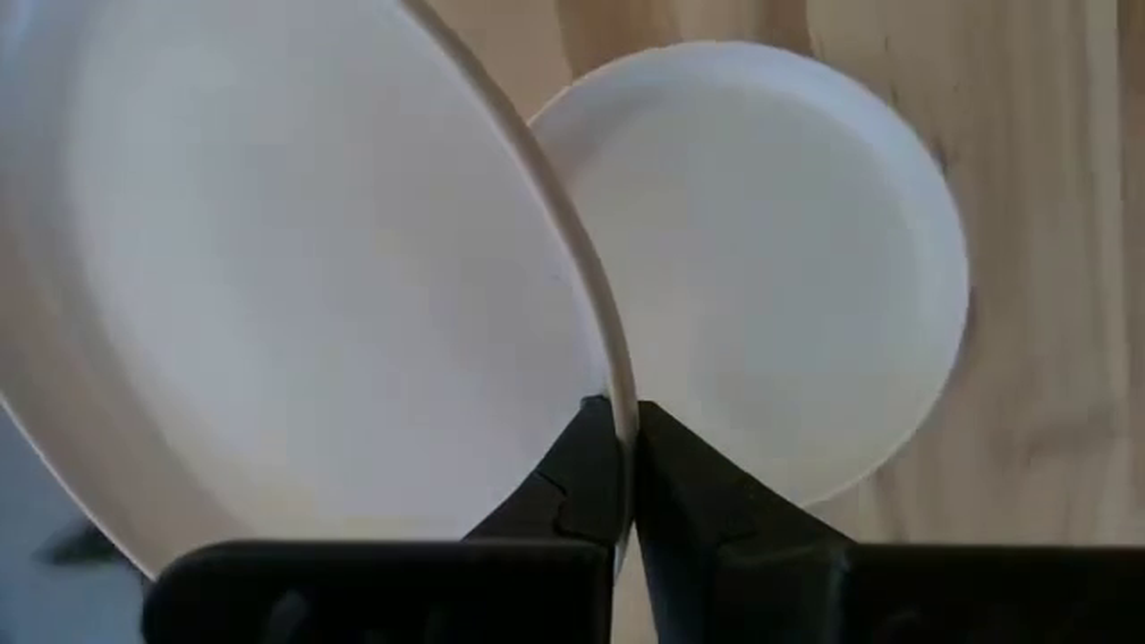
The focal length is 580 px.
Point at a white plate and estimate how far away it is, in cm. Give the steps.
Location: (754, 179)
Edge pixels: (693, 44), (867, 471)
Size in pixels = √((867 - 693)² + (471 - 44)²) = 461 px
Real size ≈ 17.2 cm
Distance = focal length × real size / size in pixels = 580 × 17.2 / 461 = 21.6 cm
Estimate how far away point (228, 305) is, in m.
0.153
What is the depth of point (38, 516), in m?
0.372
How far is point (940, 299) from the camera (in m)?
0.202
